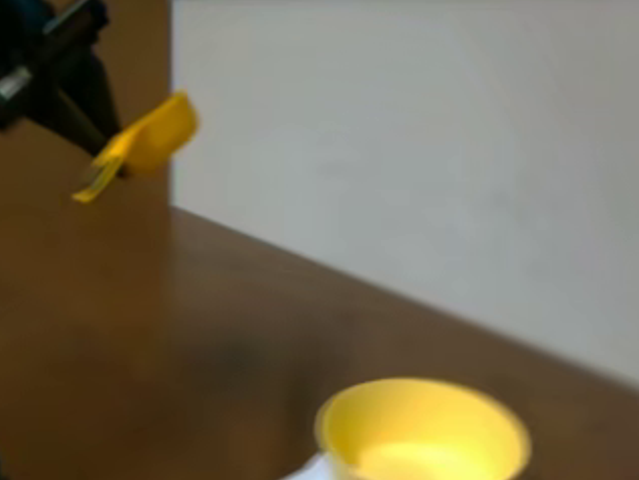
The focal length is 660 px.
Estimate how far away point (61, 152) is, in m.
1.01
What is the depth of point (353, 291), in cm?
82.2
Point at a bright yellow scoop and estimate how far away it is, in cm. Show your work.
Location: (152, 138)
Opposite edges: (120, 133), (148, 172)
Size in pixels = √((148 − 120)² + (172 − 133)²) = 48 px
True size ≈ 3.0 cm
Depth = focal length × true size / size in pixels = 660 × 3.0 / 48 = 41.2 cm
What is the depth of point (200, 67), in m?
1.05
